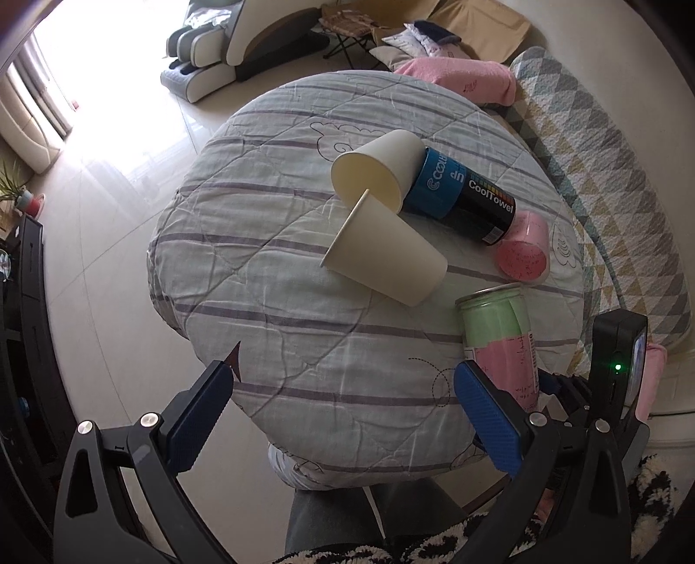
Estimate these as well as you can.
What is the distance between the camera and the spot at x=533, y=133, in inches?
32.6 in
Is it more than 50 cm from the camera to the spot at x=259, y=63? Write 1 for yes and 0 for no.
1
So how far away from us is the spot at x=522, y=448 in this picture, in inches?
2.1 in
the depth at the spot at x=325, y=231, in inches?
9.7 in
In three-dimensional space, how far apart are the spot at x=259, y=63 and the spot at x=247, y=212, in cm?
165.9 cm
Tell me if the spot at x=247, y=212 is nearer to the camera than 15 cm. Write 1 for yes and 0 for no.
0
